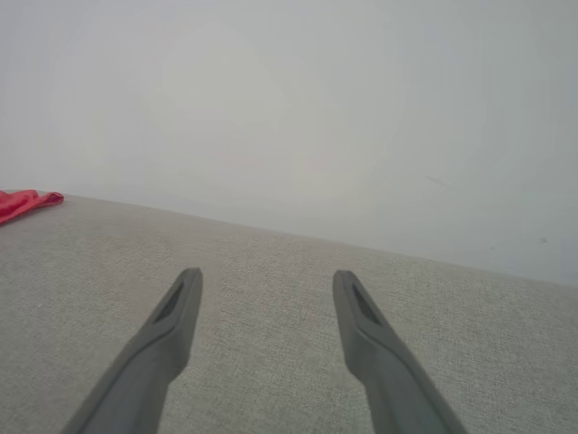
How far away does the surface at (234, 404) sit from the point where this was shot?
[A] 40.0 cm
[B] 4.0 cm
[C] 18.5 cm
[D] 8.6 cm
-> [C]
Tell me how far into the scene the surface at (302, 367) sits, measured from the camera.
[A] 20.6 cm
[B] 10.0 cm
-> [A]
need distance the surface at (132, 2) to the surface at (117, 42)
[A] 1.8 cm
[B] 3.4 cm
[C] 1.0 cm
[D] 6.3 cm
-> [D]
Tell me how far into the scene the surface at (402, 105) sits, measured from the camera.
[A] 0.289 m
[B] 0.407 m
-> [B]
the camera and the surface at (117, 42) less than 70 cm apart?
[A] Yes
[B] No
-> [A]
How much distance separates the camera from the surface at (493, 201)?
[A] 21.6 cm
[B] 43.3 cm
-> [B]
